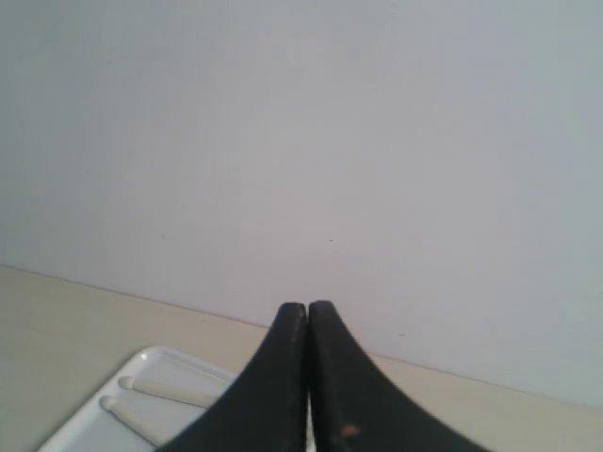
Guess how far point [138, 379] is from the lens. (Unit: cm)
56.7 cm
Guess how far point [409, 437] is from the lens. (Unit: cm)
6.3 cm
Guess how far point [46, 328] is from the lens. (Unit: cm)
64.4 cm
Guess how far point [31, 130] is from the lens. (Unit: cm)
60.9 cm
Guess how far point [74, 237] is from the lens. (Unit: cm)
68.9 cm
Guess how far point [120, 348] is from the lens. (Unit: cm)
61.0 cm
